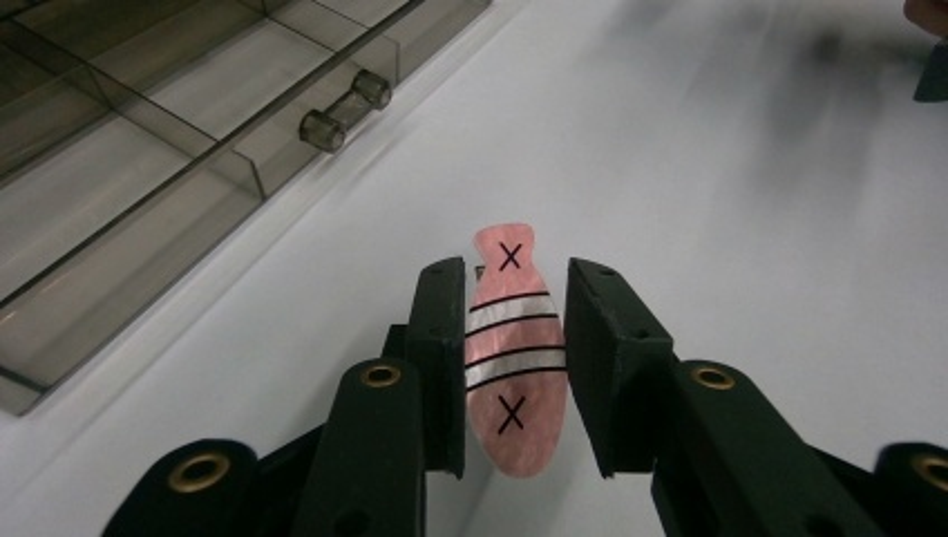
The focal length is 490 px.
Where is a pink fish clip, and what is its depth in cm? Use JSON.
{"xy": [515, 354], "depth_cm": 9.8}
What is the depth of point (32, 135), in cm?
15.1
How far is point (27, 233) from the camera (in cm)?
13.8
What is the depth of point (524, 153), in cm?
17.6
